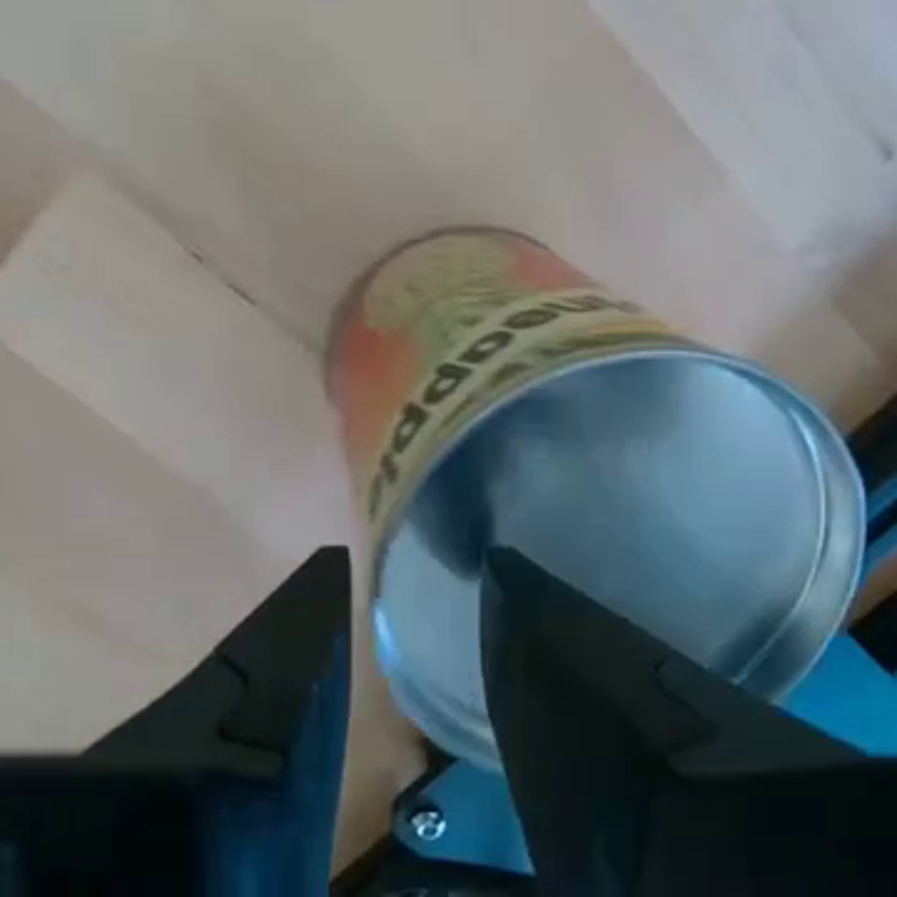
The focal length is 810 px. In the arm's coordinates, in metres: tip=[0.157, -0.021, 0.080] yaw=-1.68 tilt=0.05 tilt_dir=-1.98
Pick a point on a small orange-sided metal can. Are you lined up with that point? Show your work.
Small orange-sided metal can: at (599, 526)
Spot straight below the gripper: (417, 564)
Offset right in the picture ≈ 0.028 m
Offset up in the picture ≈ 0.002 m
Picture right, in the arm's axes = (cos(yaw), sin(yaw)) = (cos(-1.68), sin(-1.68)) = (-0.109, -0.994)
Picture up, in the arm's axes = (-sin(yaw), cos(yaw)) = (0.994, -0.109)
Move = offset right × picture right + offset up × picture up = 0.028 × (-0.109, -0.994) + 0.002 × (0.994, -0.109) = (-0.001, -0.028) m
Goal = tip + move = (0.157, -0.021) + (-0.001, -0.028) = (0.156, -0.049) m
Length of the move = √((-0.001)² + (-0.028)²) = 0.028 m
Lined up (within 0.02 m)? 0.028 ≥ 0.02, so no
